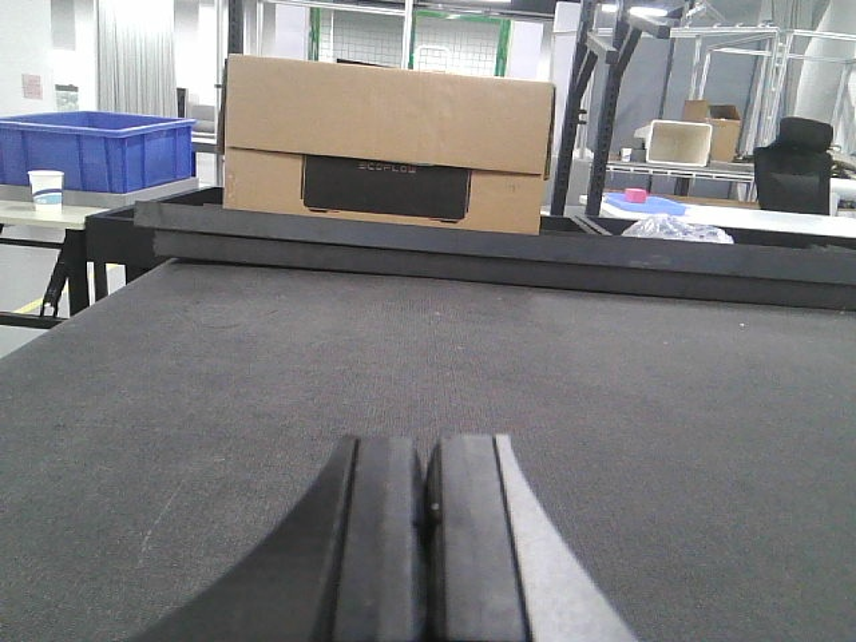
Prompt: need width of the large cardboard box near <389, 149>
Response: 0.21 m

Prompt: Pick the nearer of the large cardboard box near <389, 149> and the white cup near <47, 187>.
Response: the large cardboard box

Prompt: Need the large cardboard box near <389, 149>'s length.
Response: 0.45 m

